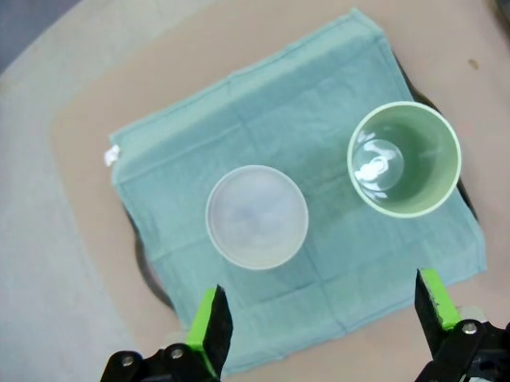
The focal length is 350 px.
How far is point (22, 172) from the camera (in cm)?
100.5
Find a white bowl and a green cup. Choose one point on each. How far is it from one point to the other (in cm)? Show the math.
White bowl: pixel (255, 209), depth ~ 39.4 cm
Green cup: pixel (404, 152), depth ~ 39.1 cm
Offset across the image ~ 18.4 cm
Depth offset = 39.4 - 39.1 = 0.3 cm
Total distance = sqrt(offset across the image**2 + depth offset**2) = sqrt(18.4**2 + 0.3**2) = 18.4 cm
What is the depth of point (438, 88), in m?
0.430
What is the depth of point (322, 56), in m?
0.404
